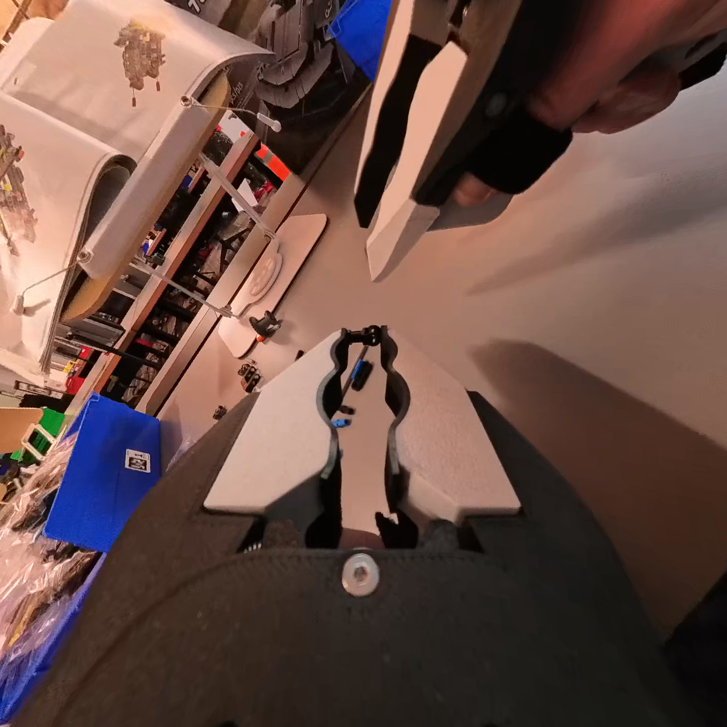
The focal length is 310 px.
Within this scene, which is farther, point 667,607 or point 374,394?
point 374,394

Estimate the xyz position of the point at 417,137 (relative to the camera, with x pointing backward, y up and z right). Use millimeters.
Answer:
(-108, 80, 19)

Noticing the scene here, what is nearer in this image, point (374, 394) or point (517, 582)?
point (517, 582)

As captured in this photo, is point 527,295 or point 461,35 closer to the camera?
point 461,35

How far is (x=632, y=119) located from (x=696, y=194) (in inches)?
1.93

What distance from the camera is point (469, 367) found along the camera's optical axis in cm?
17.3

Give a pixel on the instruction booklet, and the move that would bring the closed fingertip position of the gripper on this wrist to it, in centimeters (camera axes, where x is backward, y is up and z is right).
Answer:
[98,98], offset (-17.3, 26.7, -28.2)

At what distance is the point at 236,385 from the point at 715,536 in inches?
15.42

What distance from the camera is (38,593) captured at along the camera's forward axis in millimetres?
305

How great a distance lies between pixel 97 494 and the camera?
326 mm

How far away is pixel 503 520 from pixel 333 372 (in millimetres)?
63

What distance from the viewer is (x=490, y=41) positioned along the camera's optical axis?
7.7 cm

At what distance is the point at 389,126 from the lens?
5.75 inches

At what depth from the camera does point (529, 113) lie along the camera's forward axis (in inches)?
3.94

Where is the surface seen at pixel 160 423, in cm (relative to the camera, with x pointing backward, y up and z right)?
(-52.1, -10.3, -34.6)

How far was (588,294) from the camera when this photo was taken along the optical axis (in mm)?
147

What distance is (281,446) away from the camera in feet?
0.251

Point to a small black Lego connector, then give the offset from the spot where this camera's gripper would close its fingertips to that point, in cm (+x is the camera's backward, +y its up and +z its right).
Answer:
[365, 331], offset (0.8, -0.1, 0.1)

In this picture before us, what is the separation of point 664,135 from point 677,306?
10.0 centimetres
